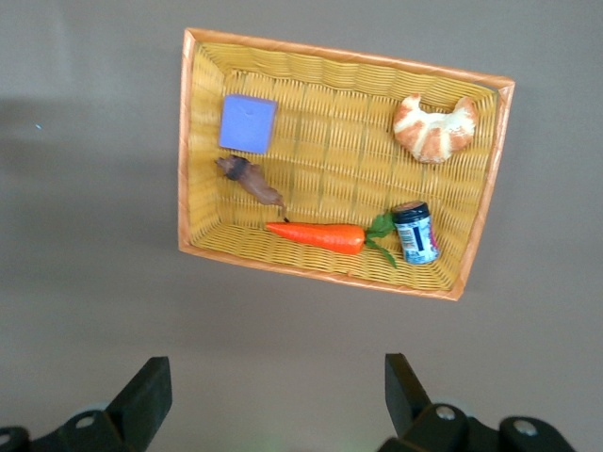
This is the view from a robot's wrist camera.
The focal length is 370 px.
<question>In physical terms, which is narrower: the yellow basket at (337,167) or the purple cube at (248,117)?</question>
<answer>the purple cube</answer>
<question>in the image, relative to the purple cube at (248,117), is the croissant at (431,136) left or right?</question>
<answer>right</answer>
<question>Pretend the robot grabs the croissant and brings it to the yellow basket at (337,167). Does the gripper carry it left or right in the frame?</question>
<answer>left</answer>
